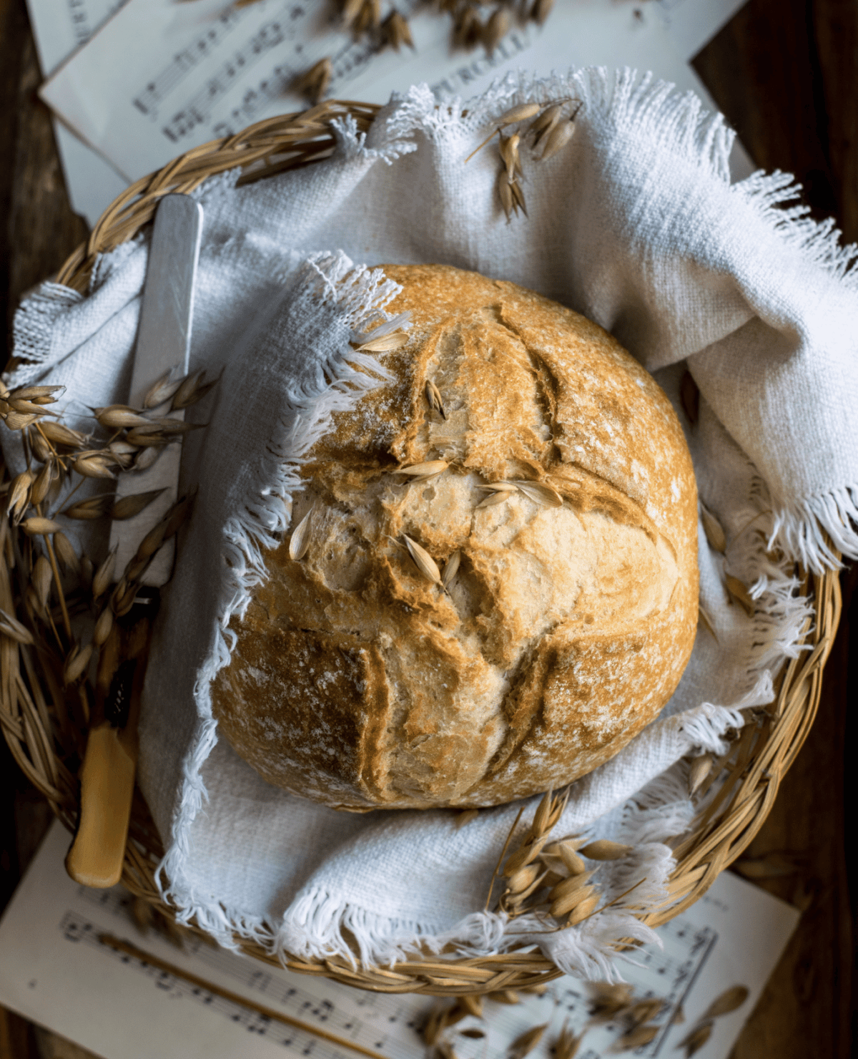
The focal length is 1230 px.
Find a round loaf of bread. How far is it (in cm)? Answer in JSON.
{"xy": [516, 588], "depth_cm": 39.0}
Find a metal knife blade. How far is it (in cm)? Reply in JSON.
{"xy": [154, 363], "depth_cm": 44.3}
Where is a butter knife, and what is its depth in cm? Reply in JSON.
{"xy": [129, 534], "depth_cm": 44.1}
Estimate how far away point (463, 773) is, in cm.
41.2
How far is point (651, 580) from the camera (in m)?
0.412
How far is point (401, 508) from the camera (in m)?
0.388
